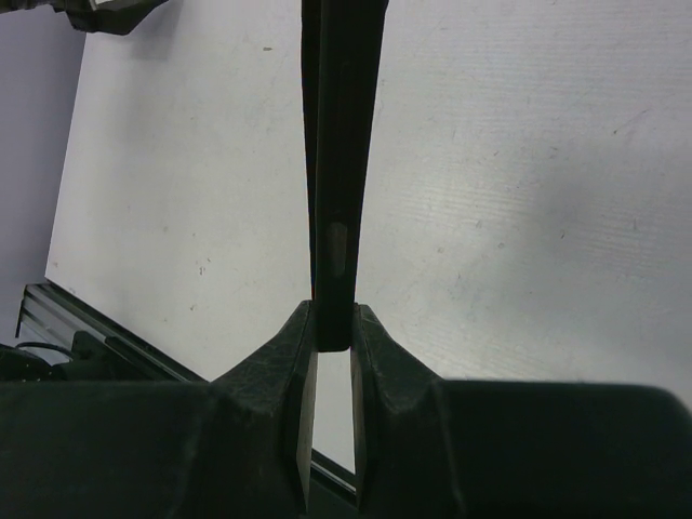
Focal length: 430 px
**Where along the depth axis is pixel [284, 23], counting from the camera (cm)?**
~40.9 centimeters

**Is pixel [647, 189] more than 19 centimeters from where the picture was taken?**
Yes

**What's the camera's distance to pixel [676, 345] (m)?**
~0.233 meters

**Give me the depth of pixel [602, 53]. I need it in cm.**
~26.0 centimeters

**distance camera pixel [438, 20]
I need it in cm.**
~32.1 centimeters

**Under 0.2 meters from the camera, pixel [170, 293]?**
No

